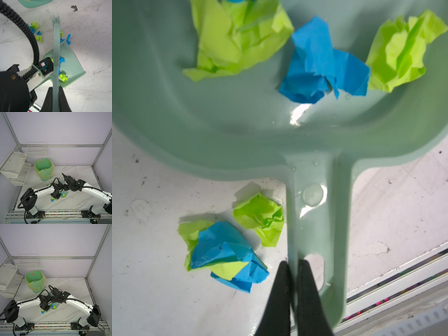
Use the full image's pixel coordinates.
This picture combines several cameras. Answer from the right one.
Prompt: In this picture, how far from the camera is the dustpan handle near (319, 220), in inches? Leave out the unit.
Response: 3.4

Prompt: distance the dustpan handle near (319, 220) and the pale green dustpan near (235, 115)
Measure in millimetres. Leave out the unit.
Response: 64

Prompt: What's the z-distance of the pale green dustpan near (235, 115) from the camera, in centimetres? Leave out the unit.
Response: 9.9

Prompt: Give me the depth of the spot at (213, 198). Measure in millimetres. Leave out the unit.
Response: 129

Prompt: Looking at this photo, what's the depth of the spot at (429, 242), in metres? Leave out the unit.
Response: 0.155

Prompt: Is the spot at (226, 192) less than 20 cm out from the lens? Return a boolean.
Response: true

